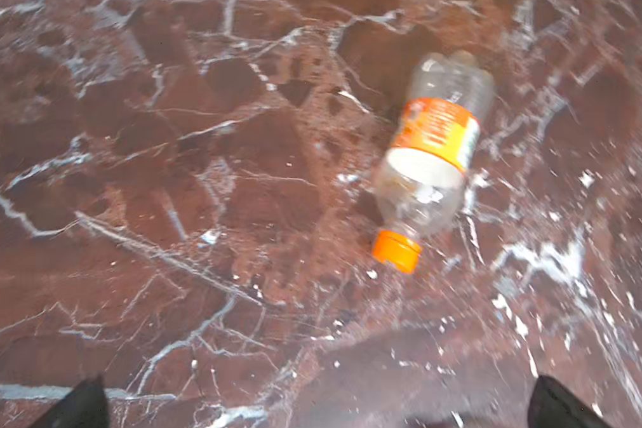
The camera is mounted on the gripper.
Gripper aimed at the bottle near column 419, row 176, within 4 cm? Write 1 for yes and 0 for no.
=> 0
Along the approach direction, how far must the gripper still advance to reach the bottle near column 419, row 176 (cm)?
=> 20.0
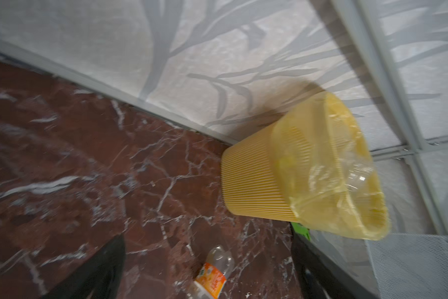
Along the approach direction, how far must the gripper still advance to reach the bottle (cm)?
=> 13.1
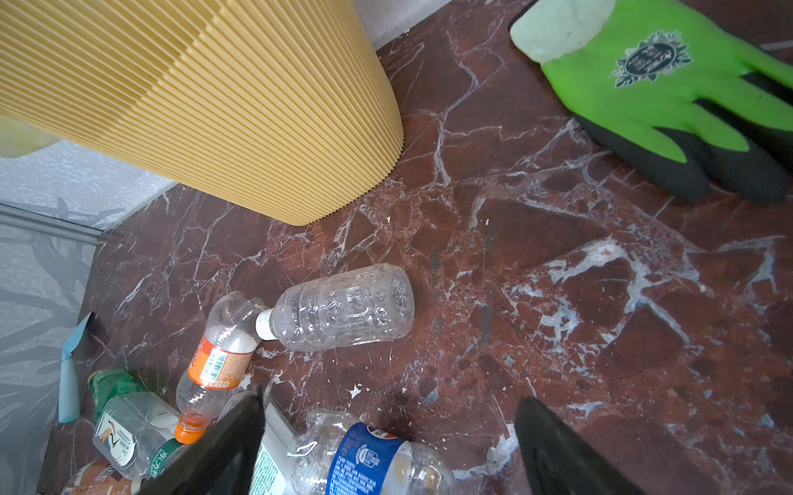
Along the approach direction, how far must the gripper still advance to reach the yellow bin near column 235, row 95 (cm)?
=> 14.4
